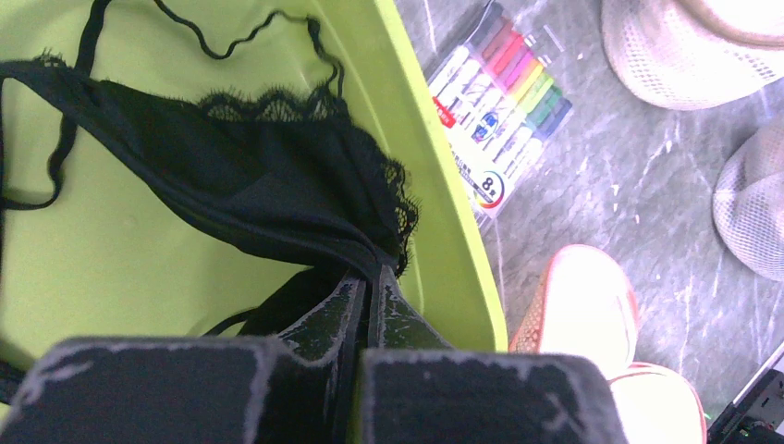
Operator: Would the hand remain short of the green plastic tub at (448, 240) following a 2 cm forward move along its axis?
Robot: yes
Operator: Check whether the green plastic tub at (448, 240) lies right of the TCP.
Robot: yes
